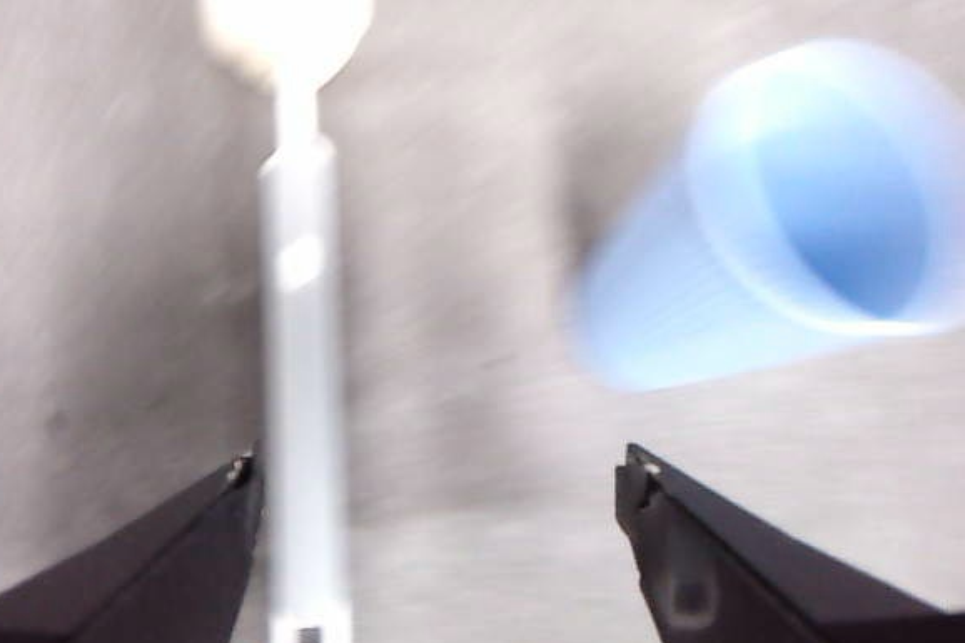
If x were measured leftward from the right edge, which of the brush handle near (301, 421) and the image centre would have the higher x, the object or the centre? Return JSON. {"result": "the object"}
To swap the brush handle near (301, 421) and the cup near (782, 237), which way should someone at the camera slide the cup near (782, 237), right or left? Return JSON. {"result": "left"}
